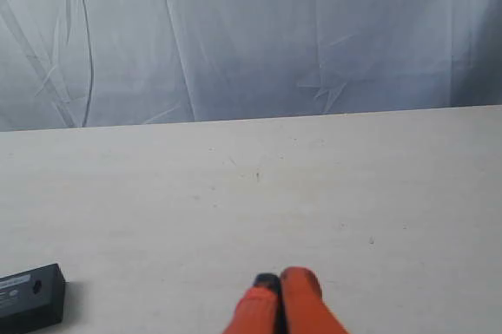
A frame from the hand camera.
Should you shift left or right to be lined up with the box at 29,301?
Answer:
left
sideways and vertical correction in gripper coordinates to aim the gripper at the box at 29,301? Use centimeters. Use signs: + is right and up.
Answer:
-19.9, -13.2
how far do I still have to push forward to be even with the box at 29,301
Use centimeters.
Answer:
19.7
